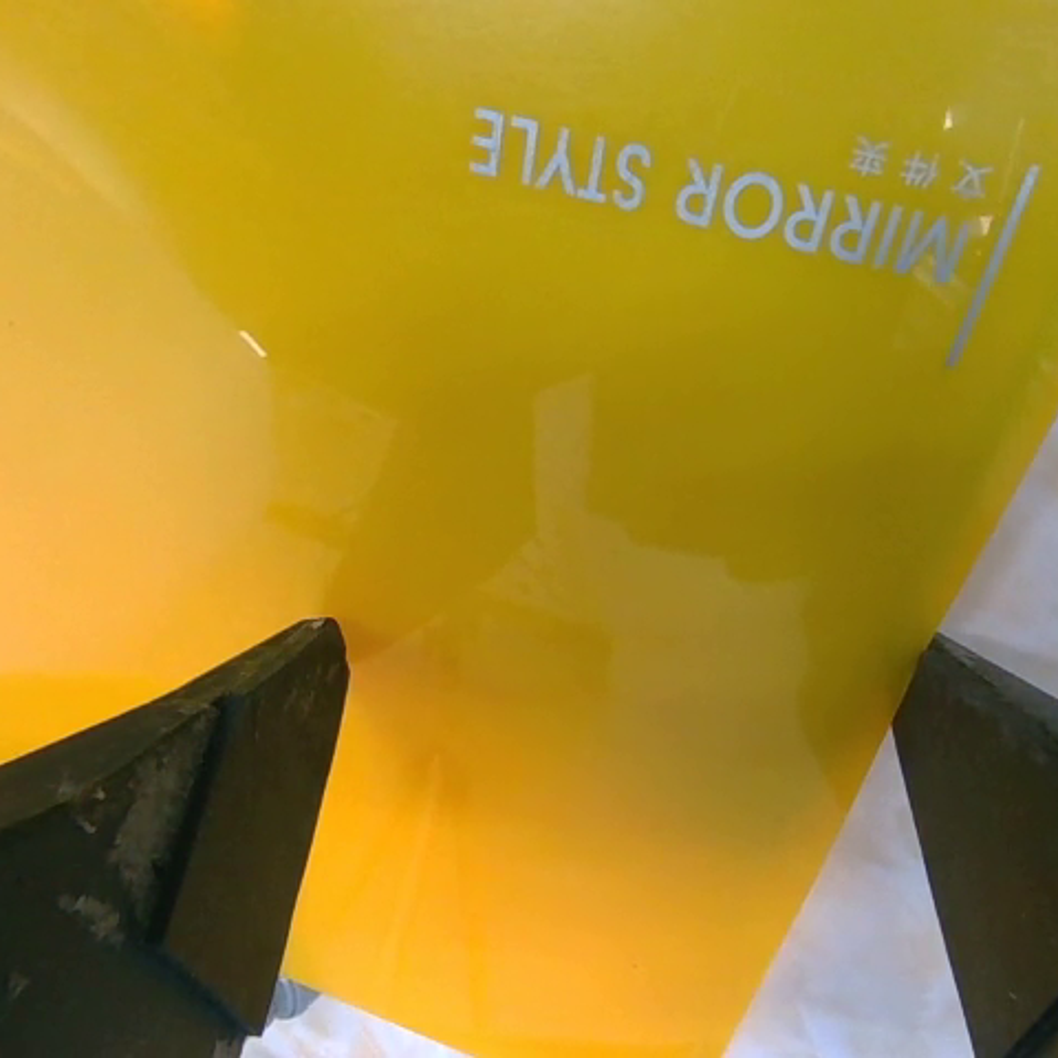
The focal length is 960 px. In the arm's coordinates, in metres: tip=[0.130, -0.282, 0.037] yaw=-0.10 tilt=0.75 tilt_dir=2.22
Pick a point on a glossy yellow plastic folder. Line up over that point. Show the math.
Glossy yellow plastic folder: at (512, 329)
Where the gripper would land: (608, 652)
Offset right in the picture ≈ -0.008 m
Offset up in the picture ≈ 0.051 m
Picture right, in the arm's axes = (cos(yaw), sin(yaw)) = (cos(-0.10), sin(-0.10)) = (0.995, -0.100)
Picture up, in the arm's axes = (-sin(yaw), cos(yaw)) = (0.100, 0.995)
Move = offset right · picture right + offset up · picture up = -0.008 · (0.995, -0.100) + 0.051 · (0.100, 0.995) = (-0.003, 0.052) m
Goal = tip + move = (0.130, -0.282) + (-0.003, 0.052) = (0.127, -0.230) m
Distance to move = √((-0.003)² + 0.052²) = 0.052 m
Lined up before the move (within 0.02 m)? 0.052 ≥ 0.02, so no
